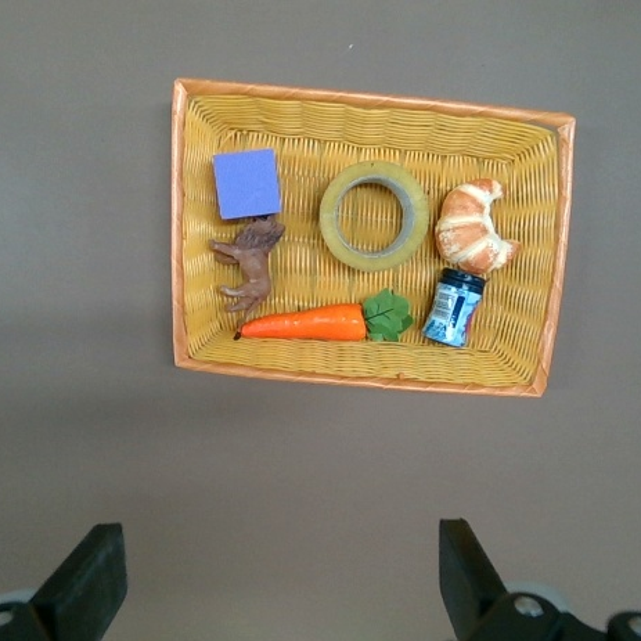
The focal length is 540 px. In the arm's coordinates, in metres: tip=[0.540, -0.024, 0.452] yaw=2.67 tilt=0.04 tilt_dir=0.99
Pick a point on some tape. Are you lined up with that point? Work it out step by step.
Tape: pixel (385, 173)
Spot straight below the gripper: (306, 327)
Error right in the picture ≈ 0.081 m
Error up in the picture ≈ 0.158 m
Picture right, in the arm's axes = (cos(yaw), sin(yaw)) = (cos(2.67), sin(2.67)) = (-0.891, 0.454)
Picture up, in the arm's axes = (-sin(yaw), cos(yaw)) = (-0.454, -0.891)
Move = error right × picture right + error up × picture up = 0.081 × (-0.891, 0.454) + 0.158 × (-0.454, -0.891) = (-0.144, -0.104) m
Target = tip + move = (0.540, -0.024) + (-0.144, -0.104) = (0.396, -0.128) m
Length of the move = √((-0.144)² + (-0.104)²) = 0.178 m
Lined up (within 0.02 m)? 0.178 ≥ 0.02, so no
